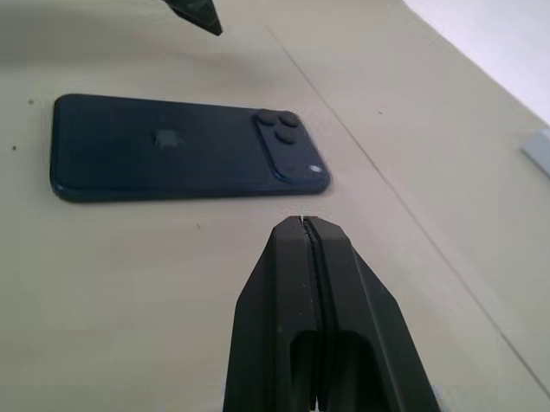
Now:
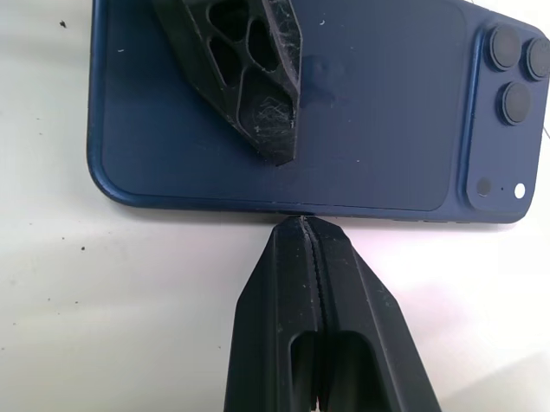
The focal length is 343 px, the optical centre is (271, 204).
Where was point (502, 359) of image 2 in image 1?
hidden
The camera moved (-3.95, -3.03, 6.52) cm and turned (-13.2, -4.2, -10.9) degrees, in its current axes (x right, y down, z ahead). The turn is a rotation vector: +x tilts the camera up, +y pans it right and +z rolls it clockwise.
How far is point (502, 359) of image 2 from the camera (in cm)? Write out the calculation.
Match in image 1: hidden, so can't triangulate
Depth by eye ≈ 14.2 cm
